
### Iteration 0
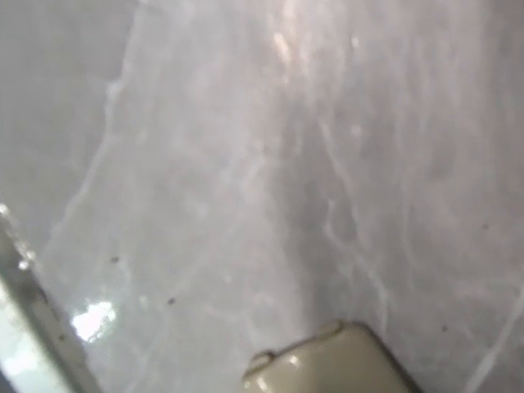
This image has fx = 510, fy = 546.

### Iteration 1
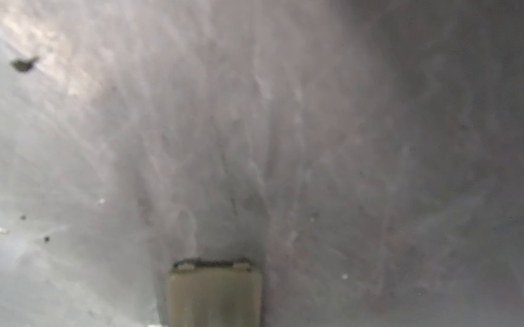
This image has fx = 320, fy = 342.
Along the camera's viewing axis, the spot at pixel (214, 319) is 8 cm out.

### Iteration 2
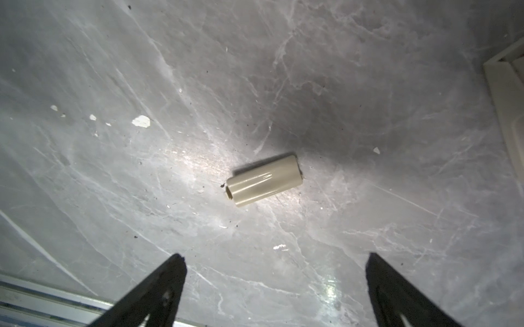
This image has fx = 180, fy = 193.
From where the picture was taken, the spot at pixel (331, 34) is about 12 cm away.
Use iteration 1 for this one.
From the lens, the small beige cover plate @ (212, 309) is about 8 cm away.
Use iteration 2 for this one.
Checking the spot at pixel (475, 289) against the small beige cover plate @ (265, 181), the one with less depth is the small beige cover plate @ (265, 181).
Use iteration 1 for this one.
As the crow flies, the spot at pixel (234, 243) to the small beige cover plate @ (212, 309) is 2 cm.
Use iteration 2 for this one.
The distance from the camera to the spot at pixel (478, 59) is 12 cm.
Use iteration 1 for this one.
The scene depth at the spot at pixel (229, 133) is 6 cm.
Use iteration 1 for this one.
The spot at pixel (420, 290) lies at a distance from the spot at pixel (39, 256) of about 10 cm.
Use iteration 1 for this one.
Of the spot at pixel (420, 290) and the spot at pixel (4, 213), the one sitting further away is the spot at pixel (420, 290).
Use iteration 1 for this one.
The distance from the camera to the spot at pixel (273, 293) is 9 cm.
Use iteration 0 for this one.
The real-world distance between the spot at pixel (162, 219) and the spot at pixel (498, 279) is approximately 5 cm.
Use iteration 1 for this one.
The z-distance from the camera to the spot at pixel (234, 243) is 8 cm.
